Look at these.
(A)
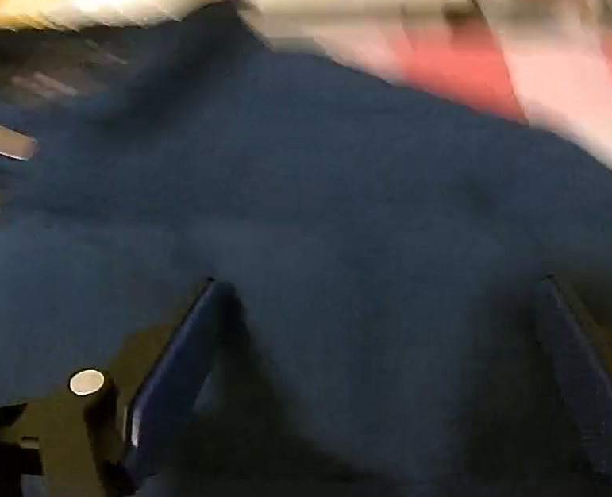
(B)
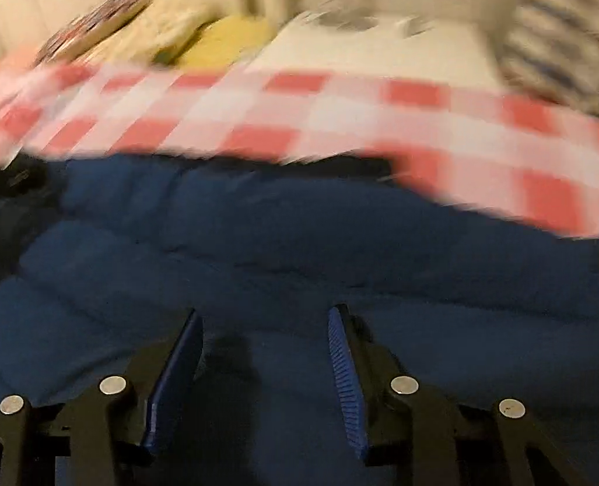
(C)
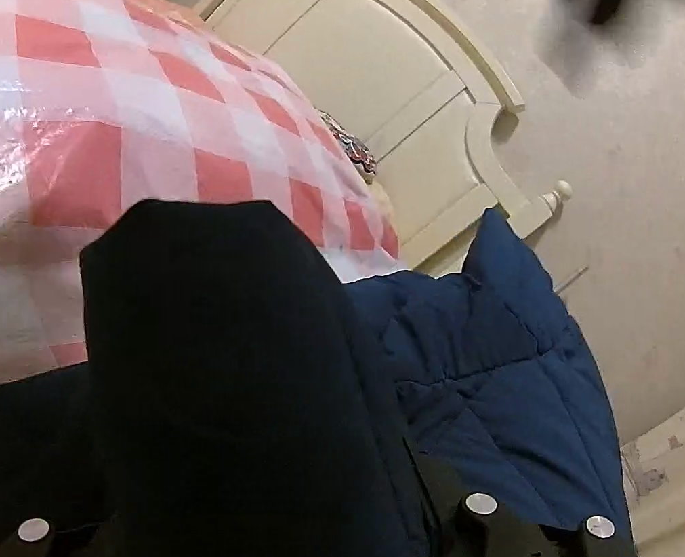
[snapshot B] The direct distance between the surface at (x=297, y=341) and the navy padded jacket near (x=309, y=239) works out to 4.2 cm.
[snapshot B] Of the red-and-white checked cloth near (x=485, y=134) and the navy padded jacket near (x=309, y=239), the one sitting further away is the red-and-white checked cloth.
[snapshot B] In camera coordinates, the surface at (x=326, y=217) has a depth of 14.9 cm.
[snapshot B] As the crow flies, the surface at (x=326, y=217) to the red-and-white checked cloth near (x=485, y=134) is 20.1 cm.
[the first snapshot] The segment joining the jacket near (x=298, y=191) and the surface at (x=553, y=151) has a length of 9.1 cm.
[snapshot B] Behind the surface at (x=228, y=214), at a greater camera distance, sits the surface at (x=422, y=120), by 12.0 cm.
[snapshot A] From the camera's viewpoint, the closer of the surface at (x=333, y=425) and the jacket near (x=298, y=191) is the surface at (x=333, y=425).
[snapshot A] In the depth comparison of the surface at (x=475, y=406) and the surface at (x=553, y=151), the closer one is the surface at (x=475, y=406).
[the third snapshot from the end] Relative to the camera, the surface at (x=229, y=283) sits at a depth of 13.6 cm.
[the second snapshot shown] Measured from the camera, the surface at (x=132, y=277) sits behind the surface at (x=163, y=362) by 6.6 cm.
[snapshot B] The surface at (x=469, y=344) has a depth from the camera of 12.0 cm.
